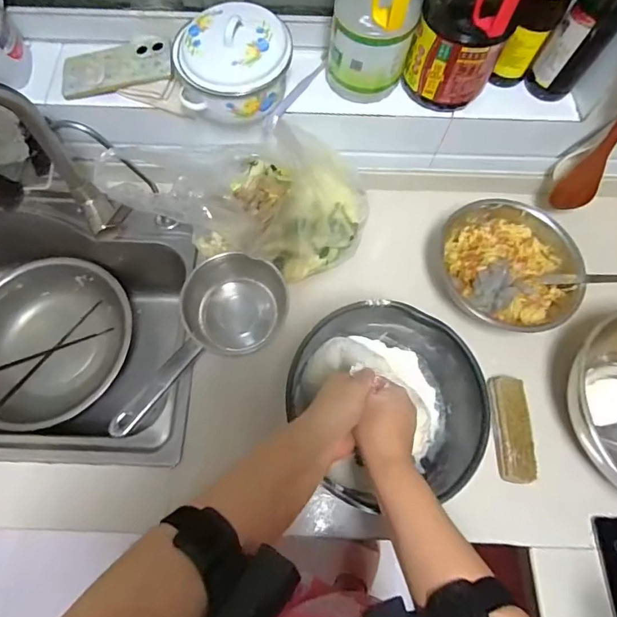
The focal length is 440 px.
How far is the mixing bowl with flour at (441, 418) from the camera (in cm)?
57.6
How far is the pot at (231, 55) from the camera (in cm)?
61.9
